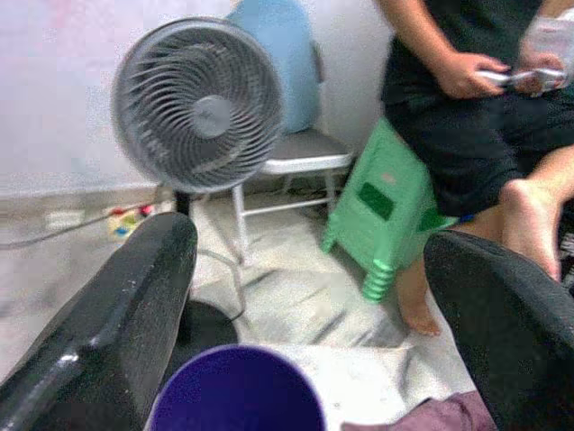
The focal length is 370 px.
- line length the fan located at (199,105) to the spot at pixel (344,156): 758 millimeters
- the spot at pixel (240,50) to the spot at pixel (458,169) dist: 605 millimeters
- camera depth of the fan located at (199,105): 547 millimeters
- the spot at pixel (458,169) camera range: 887 millimeters
